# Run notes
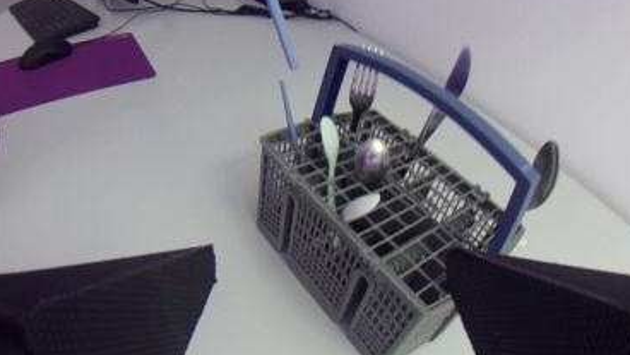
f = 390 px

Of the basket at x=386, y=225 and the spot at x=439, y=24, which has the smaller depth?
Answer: the basket at x=386, y=225
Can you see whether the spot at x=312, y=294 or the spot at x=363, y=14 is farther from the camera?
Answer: the spot at x=363, y=14
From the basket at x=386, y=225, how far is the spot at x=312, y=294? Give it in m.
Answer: approx. 0.117 m
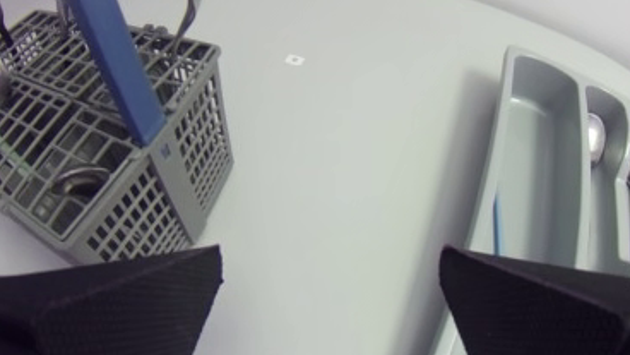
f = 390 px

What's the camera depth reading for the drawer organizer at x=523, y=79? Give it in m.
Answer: approx. 0.357 m
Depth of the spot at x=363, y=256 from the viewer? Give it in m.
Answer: approx. 0.278 m
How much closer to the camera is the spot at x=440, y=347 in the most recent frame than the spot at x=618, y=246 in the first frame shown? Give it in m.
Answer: 0.284 m
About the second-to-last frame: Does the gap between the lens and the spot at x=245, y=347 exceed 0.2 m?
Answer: yes
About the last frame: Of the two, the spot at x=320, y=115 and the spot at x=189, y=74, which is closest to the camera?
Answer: the spot at x=189, y=74
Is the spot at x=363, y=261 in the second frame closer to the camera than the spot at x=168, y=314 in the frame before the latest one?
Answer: no
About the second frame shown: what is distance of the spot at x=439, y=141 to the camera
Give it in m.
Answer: approx. 0.343 m
